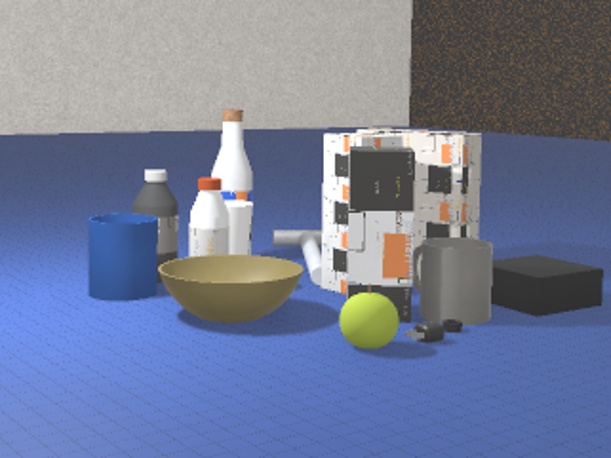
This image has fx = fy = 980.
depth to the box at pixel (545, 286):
3.9 feet
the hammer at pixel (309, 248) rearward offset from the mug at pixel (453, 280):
1.2 feet
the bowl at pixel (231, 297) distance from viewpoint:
3.6 feet
